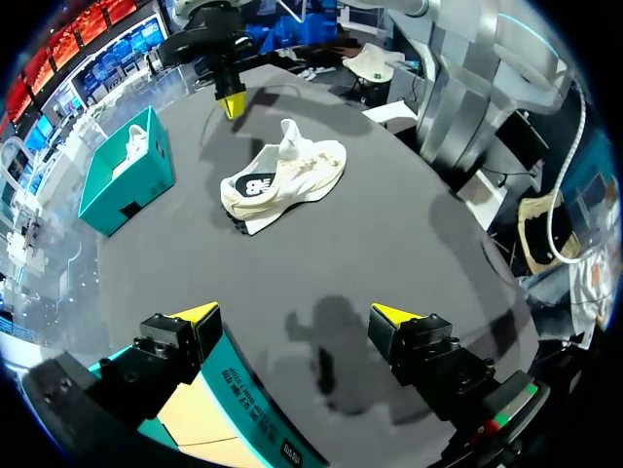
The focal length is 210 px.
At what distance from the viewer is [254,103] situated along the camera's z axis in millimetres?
620

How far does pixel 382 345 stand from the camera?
9.0cm

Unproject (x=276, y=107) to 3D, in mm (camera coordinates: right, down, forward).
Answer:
(-94, -420, 595)

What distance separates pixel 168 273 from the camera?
376mm

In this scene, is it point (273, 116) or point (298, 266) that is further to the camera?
point (273, 116)

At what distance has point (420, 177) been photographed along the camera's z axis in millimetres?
450

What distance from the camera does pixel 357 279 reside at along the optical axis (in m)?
0.359

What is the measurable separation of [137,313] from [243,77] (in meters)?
1.036

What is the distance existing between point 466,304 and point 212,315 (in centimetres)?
46.4

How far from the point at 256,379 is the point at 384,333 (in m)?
0.314

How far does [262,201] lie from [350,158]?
0.263 m

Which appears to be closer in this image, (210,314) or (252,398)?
(210,314)

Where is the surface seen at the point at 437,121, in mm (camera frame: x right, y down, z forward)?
(496, -419, 569)

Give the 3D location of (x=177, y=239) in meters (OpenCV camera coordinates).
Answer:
(-0.292, 0.014, 0.409)

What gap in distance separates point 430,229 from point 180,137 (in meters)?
0.806

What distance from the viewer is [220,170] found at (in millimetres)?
486

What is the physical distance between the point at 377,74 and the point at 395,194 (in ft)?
6.332

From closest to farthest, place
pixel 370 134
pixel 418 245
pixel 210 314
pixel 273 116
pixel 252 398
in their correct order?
pixel 210 314, pixel 252 398, pixel 418 245, pixel 370 134, pixel 273 116

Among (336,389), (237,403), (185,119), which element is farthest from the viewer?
(185,119)

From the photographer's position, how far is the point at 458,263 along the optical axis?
0.355 metres

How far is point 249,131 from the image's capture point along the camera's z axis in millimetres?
546

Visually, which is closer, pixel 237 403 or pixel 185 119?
pixel 237 403

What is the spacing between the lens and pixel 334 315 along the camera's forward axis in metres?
0.335
